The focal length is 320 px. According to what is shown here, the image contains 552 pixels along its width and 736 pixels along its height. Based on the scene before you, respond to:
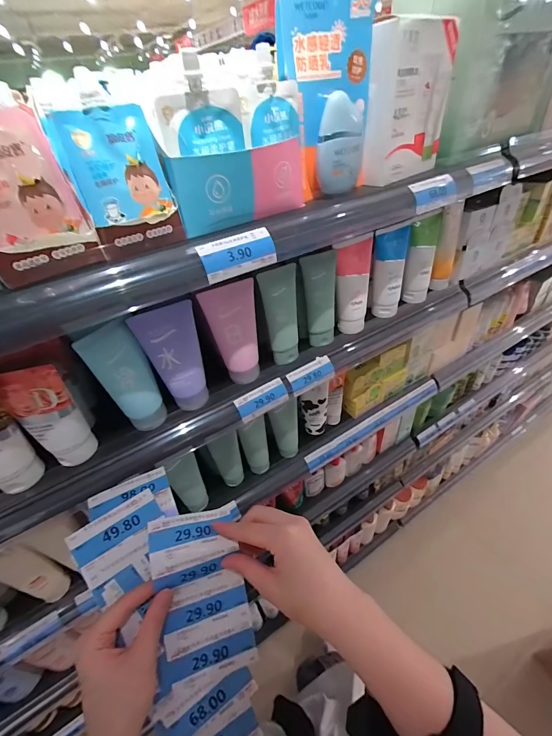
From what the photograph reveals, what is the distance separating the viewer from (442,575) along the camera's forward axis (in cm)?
134.7

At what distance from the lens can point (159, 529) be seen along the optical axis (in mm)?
305

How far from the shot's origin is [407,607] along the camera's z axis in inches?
50.22

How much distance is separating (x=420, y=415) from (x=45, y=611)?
93.8cm

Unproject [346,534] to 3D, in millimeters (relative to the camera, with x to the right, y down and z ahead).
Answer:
(247, 587, 1113)

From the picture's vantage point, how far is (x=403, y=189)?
40.6 cm

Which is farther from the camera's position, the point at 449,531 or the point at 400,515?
the point at 449,531

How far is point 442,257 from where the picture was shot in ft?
1.941

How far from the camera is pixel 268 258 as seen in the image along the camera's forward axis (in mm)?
336

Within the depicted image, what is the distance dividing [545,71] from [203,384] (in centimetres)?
69.4

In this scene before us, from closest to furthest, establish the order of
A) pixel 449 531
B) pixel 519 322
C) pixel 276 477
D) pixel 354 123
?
pixel 354 123
pixel 276 477
pixel 519 322
pixel 449 531

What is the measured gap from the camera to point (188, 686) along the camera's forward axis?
288 mm

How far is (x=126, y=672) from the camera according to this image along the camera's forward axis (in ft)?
0.854

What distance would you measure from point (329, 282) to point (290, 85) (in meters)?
0.235

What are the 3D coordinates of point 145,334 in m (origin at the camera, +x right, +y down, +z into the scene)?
(-0.155, -0.039, 0.375)

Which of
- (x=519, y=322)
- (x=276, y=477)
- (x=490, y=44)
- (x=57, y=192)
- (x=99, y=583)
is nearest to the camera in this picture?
(x=57, y=192)

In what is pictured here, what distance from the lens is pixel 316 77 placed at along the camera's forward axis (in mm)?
328

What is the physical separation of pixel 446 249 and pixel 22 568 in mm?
855

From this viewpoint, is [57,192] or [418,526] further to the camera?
[418,526]

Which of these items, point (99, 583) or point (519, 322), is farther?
point (519, 322)

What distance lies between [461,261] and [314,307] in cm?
34.4

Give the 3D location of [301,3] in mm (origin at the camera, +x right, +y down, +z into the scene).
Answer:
(24, -339, 294)

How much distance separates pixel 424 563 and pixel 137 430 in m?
1.473
